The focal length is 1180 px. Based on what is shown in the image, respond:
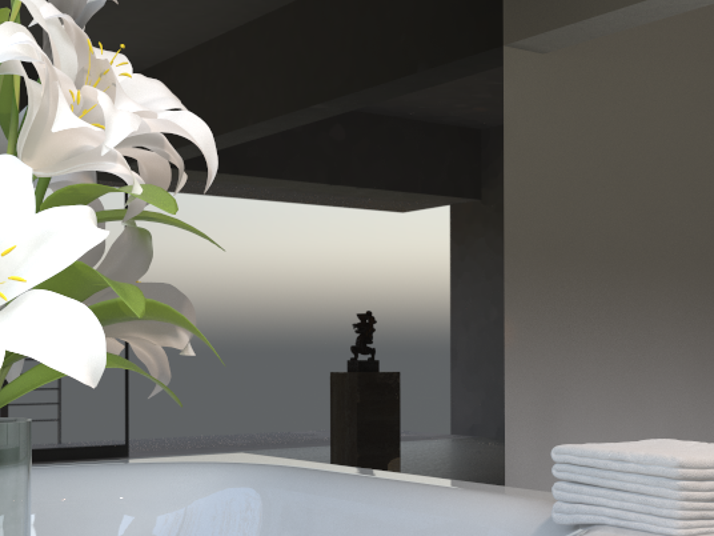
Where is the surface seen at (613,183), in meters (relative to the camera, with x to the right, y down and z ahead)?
(1.36, -0.45, 6.25)

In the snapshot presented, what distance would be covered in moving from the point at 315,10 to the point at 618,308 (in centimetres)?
228

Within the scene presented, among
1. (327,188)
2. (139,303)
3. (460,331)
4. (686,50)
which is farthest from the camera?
(686,50)

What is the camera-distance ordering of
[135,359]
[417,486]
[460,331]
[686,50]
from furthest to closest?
[686,50]
[460,331]
[135,359]
[417,486]

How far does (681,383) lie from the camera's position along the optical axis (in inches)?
255

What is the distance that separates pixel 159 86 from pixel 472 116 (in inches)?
186

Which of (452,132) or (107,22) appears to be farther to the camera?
(452,132)

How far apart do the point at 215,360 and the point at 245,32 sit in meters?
1.37

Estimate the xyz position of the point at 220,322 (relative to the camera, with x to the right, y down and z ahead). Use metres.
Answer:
(-0.56, 0.22, 4.87)

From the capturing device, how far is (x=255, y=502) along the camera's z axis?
10.0 ft

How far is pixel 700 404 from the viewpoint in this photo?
656 cm

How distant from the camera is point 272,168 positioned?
5.06 metres

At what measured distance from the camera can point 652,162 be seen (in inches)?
253

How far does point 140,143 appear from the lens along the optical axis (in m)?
1.09

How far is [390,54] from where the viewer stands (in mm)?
5455

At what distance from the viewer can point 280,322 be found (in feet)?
16.5

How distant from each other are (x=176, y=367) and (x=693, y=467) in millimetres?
3155

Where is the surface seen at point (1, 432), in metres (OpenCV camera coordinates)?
(-0.29, 0.14, 0.98)

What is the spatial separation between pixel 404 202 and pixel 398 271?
0.32m

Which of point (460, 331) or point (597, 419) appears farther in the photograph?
point (597, 419)

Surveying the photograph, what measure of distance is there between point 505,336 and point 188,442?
1763 millimetres

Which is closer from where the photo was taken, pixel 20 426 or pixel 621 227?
pixel 20 426

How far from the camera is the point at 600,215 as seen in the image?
6.18m
